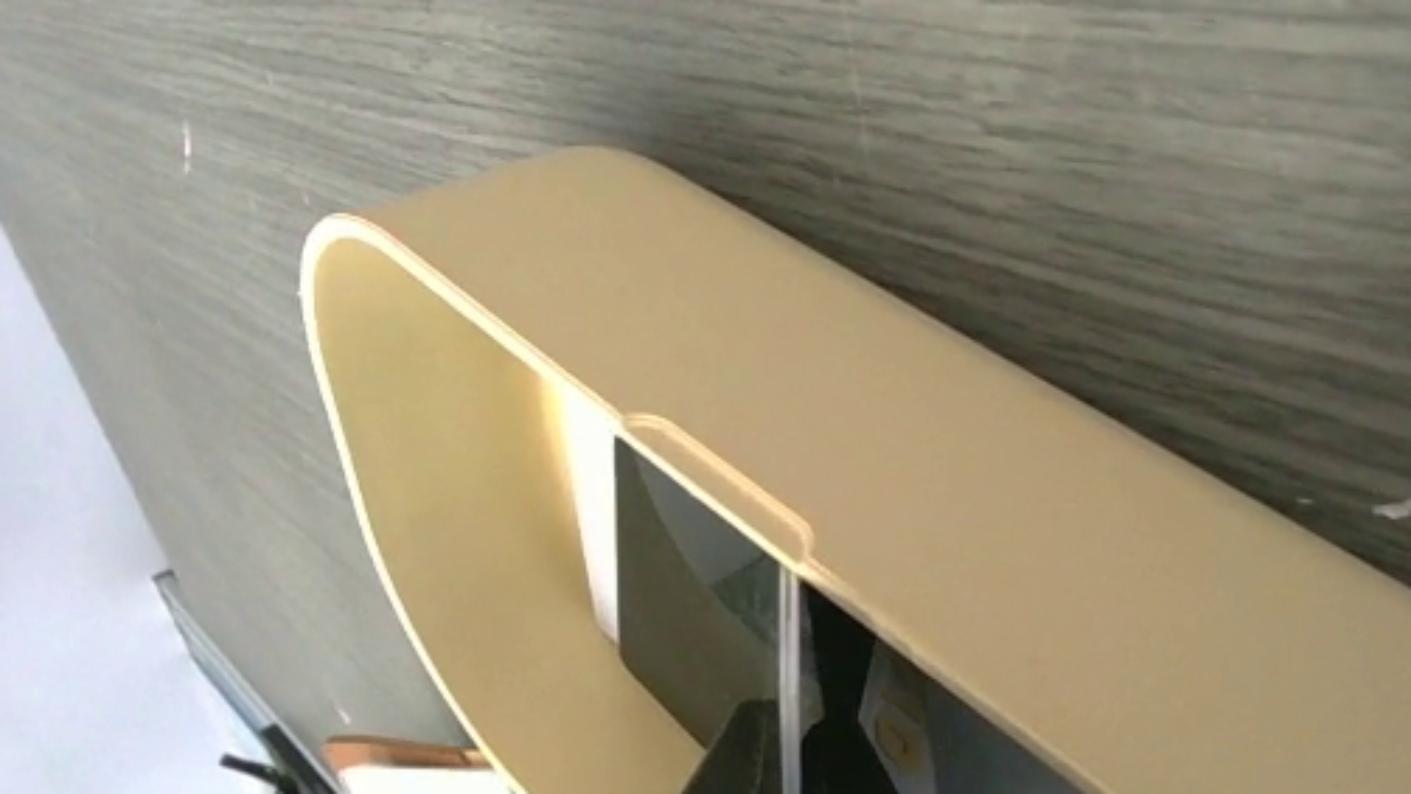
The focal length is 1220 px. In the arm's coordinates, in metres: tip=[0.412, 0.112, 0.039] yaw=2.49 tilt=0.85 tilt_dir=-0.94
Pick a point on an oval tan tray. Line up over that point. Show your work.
Oval tan tray: pixel (1361, 764)
Spot straight below the gripper: (953, 625)
Error right in the image ≈ 0.062 m
Error up in the image ≈ 0.041 m (measured parallel to the ground, though from here the point appears below the landing spot)
Image right, in the arm's axes = (cos(yaw), sin(yaw)) = (cos(2.49), sin(2.49)) = (-0.795, 0.606)
Image up, in the arm's axes = (-sin(yaw), cos(yaw)) = (-0.606, -0.795)
Move = error right × image right + error up × image up = 0.062 × (-0.795, 0.606) + 0.041 × (-0.606, -0.795) = (-0.074, 0.005) m
Goal = tip + move = (0.412, 0.112) + (-0.074, 0.005) = (0.338, 0.117) m
Length of the move = √((-0.074)² + 0.005²) = 0.074 m
Lined up before the move (within 0.02 m)? 0.074 ≥ 0.02, so no
